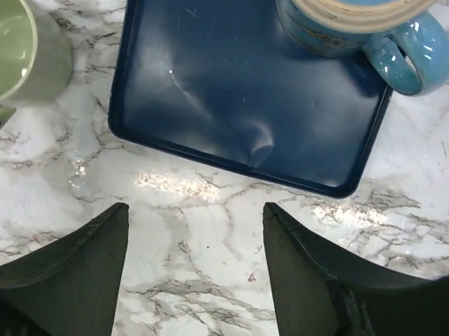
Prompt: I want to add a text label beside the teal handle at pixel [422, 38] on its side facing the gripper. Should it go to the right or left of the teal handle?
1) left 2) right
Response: 1

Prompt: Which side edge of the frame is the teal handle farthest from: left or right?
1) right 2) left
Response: 2

